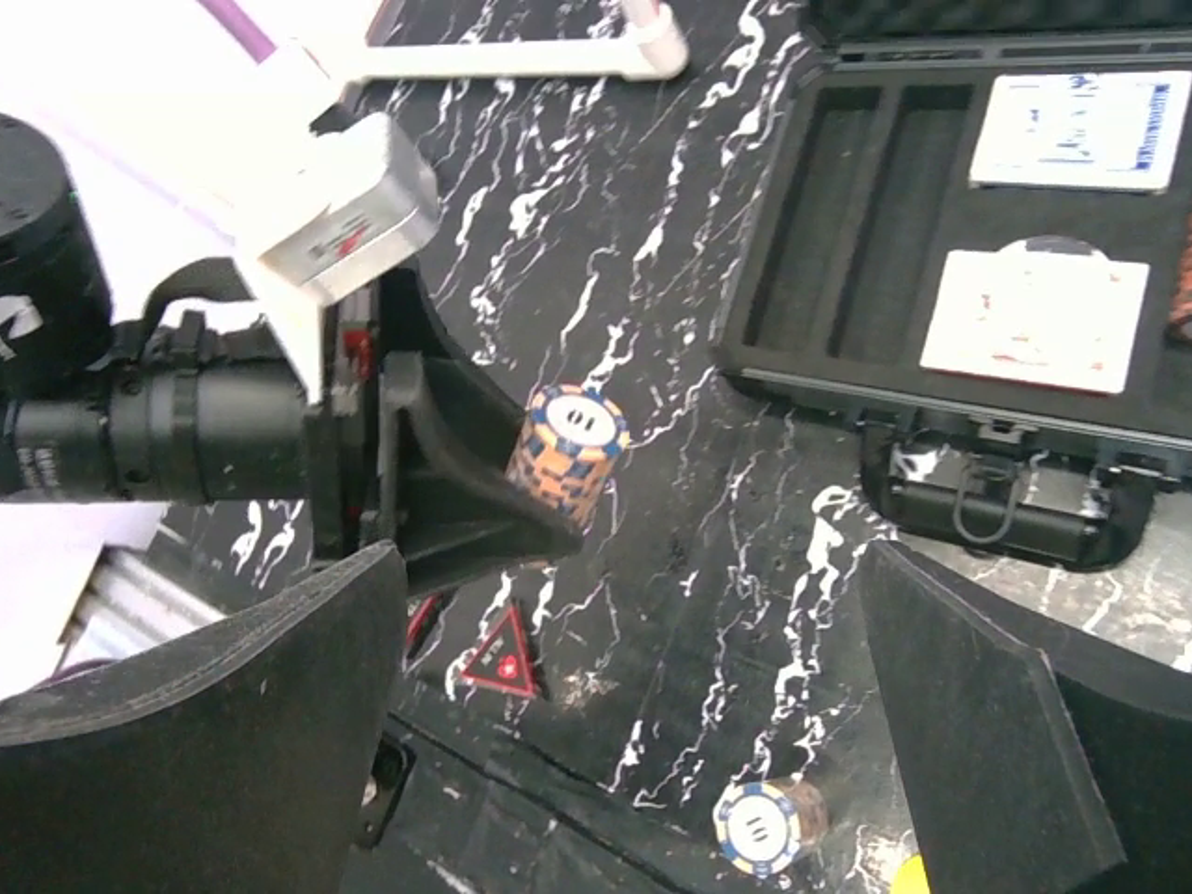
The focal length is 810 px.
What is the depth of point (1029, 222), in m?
0.414
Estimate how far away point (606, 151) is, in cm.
62.1
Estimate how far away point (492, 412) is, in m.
0.328
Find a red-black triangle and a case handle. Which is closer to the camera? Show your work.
Red-black triangle: at (498, 669), depth ≈ 52.6 cm
Case handle: at (960, 516), depth ≈ 41.6 cm
Compare the depths: 41.6 < 52.6
Closer to the camera: case handle
